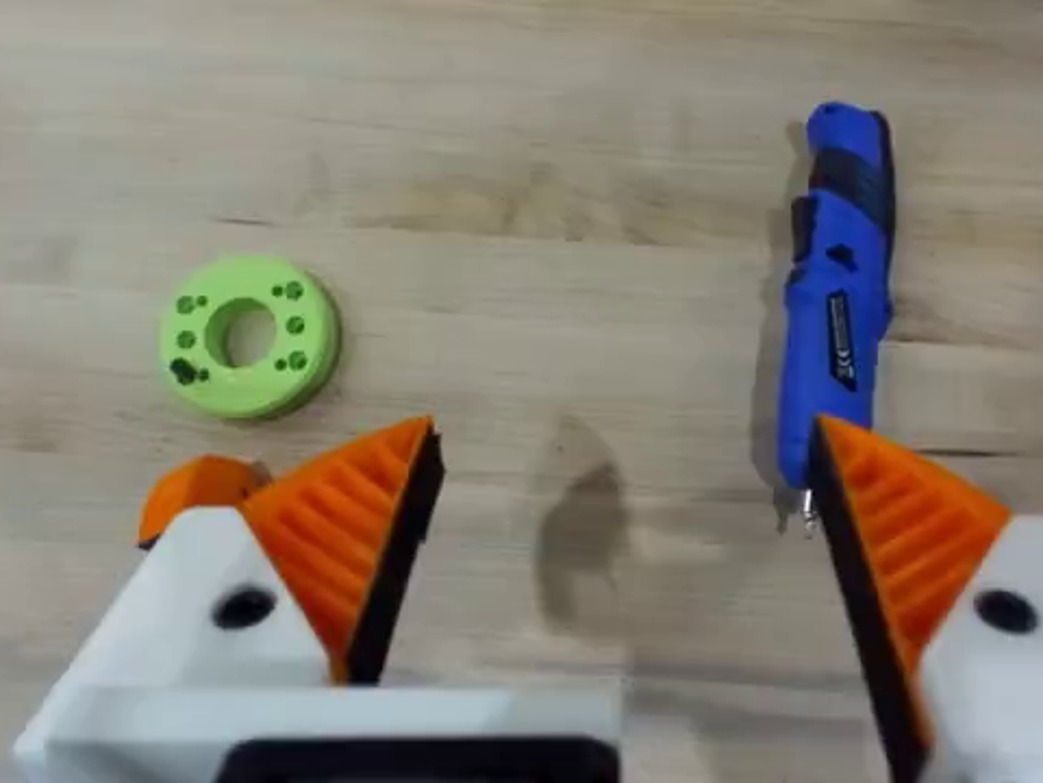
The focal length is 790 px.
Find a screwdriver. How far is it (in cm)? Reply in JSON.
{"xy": [835, 275], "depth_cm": 39.4}
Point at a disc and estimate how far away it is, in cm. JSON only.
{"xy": [248, 338], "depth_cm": 43.3}
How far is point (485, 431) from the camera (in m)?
0.423
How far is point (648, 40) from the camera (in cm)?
46.4
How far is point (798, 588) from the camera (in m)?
0.405
